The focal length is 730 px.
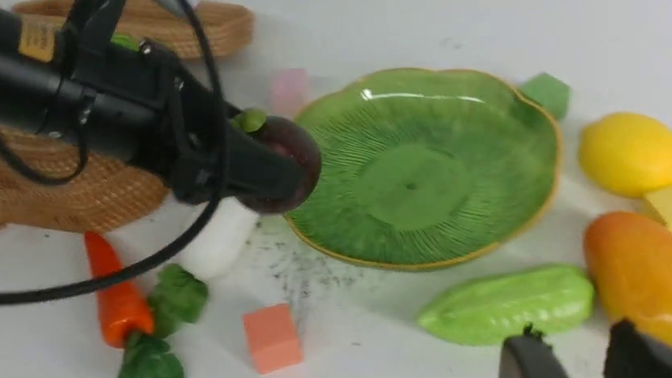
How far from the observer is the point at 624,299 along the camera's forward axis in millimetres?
521

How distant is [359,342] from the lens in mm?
570

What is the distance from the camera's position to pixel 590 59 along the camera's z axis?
0.76m

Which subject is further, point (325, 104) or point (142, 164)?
point (325, 104)

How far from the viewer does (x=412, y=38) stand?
0.83 m

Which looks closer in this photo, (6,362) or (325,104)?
(6,362)

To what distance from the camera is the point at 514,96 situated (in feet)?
2.27

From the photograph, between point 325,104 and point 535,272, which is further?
point 325,104

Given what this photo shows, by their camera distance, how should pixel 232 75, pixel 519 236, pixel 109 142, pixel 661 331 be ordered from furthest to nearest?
pixel 232 75, pixel 519 236, pixel 661 331, pixel 109 142

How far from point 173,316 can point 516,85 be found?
0.41m

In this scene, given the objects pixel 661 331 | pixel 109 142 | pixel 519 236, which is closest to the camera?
pixel 109 142

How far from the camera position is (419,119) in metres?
0.72

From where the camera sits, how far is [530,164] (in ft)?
2.16

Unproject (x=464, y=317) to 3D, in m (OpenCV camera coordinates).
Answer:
(0.091, 0.092, 0.528)

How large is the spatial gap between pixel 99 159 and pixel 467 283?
324mm

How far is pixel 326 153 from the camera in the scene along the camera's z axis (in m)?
0.71

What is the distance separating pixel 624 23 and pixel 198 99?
552 mm

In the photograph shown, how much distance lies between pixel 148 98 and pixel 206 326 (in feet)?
0.90

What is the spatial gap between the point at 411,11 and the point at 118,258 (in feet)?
1.46

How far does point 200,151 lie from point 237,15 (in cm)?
50.9

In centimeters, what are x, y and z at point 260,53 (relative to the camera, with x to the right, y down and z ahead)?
(-8.8, -15.8, 85.9)

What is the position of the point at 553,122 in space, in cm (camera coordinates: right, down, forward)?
(18.7, -5.7, 65.2)

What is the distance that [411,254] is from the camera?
615mm
